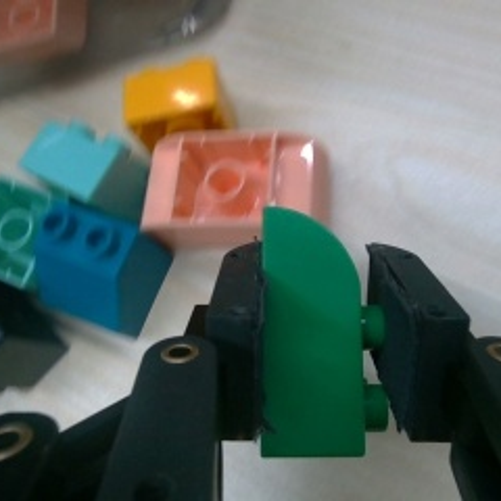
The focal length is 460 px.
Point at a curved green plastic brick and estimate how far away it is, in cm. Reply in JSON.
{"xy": [314, 399], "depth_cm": 8.2}
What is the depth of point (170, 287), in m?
0.158
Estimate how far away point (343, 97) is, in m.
0.172
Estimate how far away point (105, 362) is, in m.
0.154
